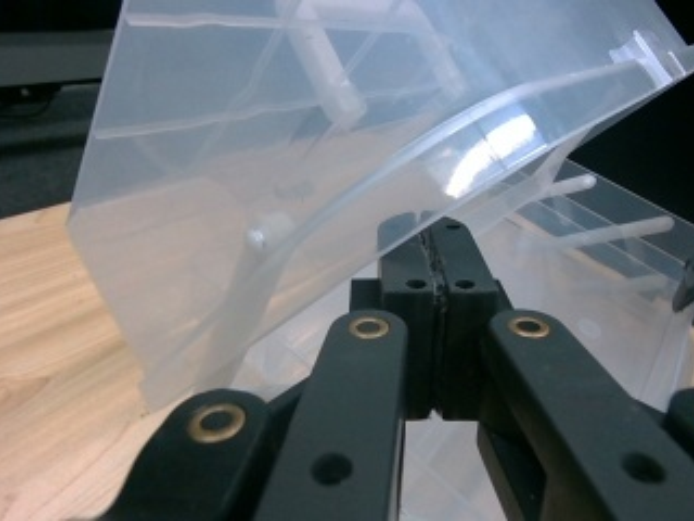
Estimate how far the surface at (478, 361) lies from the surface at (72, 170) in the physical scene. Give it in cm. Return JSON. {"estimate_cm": 184.1}
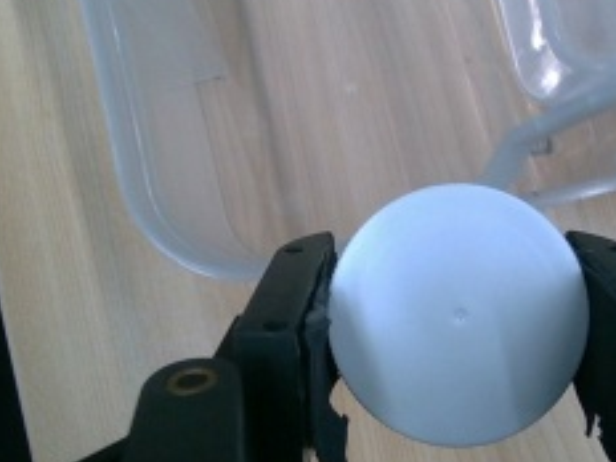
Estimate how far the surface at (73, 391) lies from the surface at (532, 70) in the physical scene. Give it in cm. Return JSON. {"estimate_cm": 25.0}
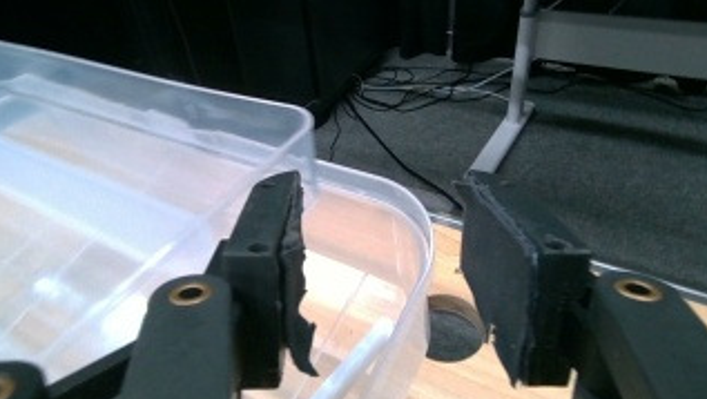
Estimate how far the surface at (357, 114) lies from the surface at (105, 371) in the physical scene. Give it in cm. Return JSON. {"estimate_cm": 175.8}
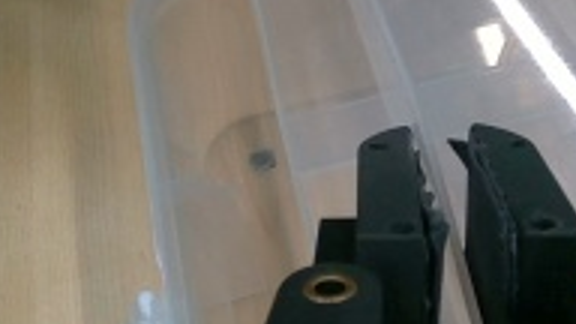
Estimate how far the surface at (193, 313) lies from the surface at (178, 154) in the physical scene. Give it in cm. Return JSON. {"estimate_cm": 5.3}
